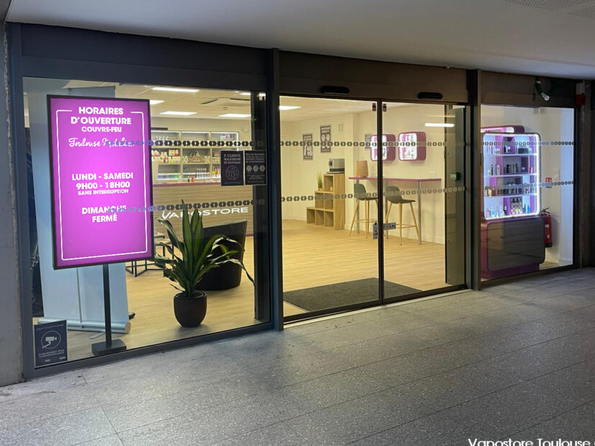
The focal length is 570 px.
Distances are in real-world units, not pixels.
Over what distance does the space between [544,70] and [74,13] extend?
4649 mm

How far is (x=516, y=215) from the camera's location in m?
6.46

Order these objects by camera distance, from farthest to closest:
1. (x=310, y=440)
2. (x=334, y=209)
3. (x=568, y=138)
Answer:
(x=568, y=138) → (x=334, y=209) → (x=310, y=440)

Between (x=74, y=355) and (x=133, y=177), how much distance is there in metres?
1.27

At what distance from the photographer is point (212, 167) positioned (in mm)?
4347

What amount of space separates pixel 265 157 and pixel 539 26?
7.23 ft

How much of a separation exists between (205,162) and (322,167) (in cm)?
107

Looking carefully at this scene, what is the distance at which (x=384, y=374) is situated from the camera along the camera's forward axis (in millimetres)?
3622

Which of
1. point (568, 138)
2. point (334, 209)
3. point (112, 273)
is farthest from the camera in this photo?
point (568, 138)

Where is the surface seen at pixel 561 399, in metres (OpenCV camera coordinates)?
(1.47, 0.99, 3.17)

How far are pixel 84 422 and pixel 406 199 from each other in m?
3.54

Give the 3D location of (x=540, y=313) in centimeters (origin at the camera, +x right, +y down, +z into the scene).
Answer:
(213, 79, 496)

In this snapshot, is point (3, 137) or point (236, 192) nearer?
point (3, 137)

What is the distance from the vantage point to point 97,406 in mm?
3279

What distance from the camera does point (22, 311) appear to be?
3.70 m

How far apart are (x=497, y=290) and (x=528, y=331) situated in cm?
150

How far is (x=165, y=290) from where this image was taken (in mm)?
4331

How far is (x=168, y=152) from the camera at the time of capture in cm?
414

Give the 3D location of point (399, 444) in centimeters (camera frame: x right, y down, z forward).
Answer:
(48, 105, 272)

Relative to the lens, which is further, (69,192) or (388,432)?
(69,192)

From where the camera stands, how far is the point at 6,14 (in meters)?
3.36

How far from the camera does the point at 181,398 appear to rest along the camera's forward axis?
3346 millimetres
